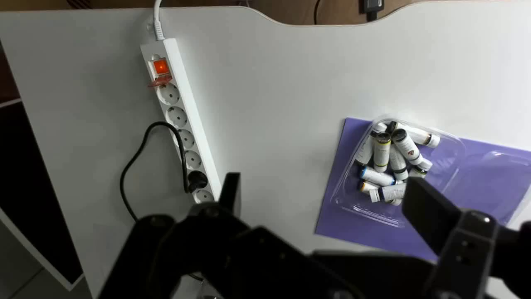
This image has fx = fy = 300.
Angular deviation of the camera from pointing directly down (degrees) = 26
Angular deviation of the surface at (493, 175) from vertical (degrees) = 89
